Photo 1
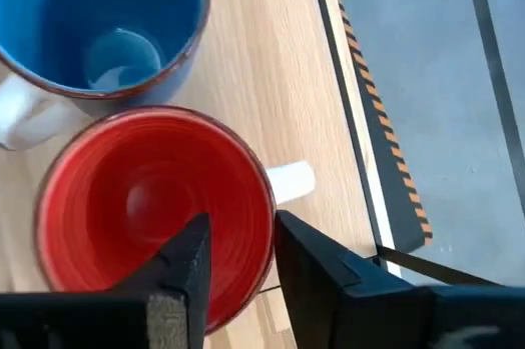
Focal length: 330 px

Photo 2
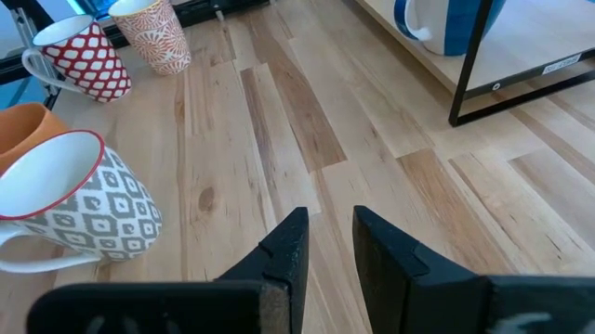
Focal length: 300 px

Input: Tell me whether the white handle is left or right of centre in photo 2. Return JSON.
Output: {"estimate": "left"}
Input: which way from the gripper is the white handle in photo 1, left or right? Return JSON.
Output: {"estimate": "left"}
